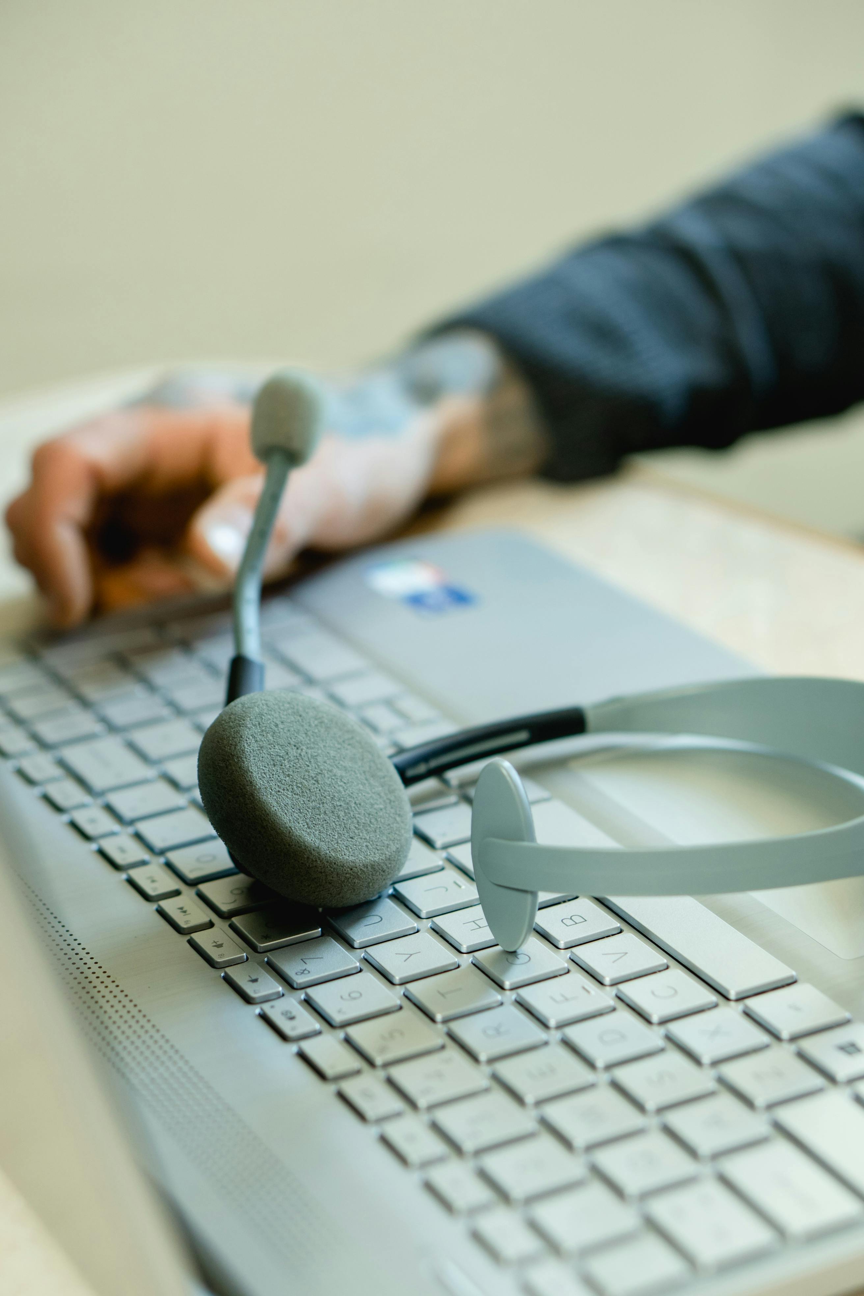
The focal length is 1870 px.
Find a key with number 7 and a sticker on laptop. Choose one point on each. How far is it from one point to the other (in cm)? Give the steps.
Key with number 7: pixel (312, 962), depth ≈ 36.9 cm
Sticker on laptop: pixel (417, 586), depth ≈ 55.0 cm
Offset in the image plane ≈ 8.2 cm
Depth offset = 55.0 - 36.9 = 18.1 cm
Total distance = sqrt(offset in the image plane^2 + depth offset^2) = sqrt(8.2^2 + 18.1^2) = 19.9 cm
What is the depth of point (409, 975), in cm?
36.4
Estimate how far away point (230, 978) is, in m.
0.368
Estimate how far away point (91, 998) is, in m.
0.366
